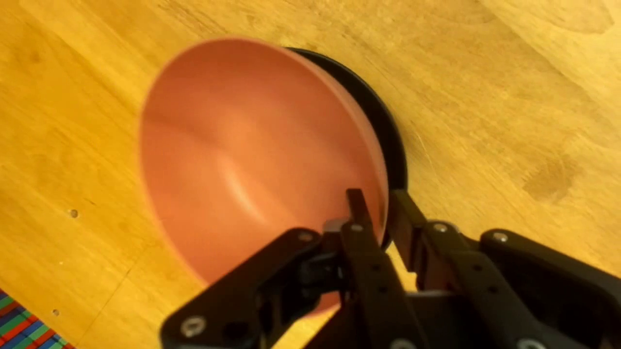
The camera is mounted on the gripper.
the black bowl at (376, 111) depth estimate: 10 in
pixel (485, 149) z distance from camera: 11 in
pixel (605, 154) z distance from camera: 10 in
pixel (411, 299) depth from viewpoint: 4 in
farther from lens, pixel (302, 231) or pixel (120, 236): pixel (120, 236)
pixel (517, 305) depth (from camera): 3 in
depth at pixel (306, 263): 5 in
